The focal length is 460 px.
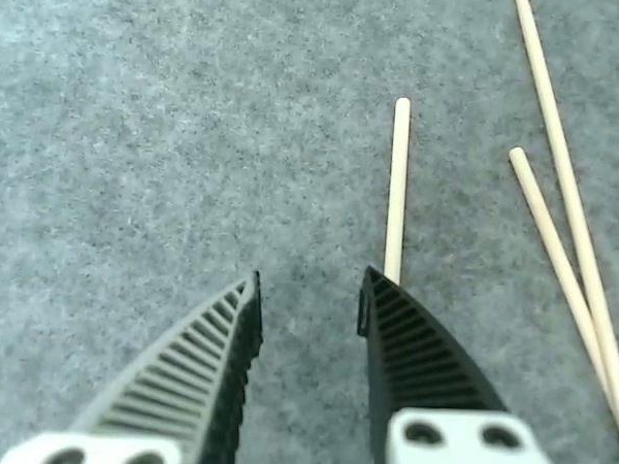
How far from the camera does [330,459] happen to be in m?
0.160

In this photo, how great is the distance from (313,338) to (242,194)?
0.059 meters

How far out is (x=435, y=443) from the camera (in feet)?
0.257

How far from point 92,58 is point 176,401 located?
14.5 cm

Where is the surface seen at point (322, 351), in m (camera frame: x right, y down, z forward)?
(0.005, 0.042, 0.166)

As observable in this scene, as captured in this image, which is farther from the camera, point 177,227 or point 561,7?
point 561,7

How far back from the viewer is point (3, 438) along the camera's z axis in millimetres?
148

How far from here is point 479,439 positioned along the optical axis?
0.254 feet

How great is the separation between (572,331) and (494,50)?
4.82 inches

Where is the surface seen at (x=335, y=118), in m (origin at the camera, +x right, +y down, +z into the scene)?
(0.010, -0.045, 0.185)

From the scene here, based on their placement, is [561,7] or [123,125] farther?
[561,7]

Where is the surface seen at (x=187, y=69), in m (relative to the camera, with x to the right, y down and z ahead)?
(-0.047, -0.063, 0.180)

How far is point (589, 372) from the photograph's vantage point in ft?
0.590

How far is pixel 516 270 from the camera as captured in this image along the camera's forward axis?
18.3 cm

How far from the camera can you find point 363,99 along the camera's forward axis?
0.618 feet

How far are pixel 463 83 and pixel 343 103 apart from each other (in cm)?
5.4

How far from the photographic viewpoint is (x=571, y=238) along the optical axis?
18.9 cm

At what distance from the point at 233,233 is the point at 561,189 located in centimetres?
13.6

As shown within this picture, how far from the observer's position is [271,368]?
16.3 cm

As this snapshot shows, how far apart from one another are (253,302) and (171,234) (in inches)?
2.41
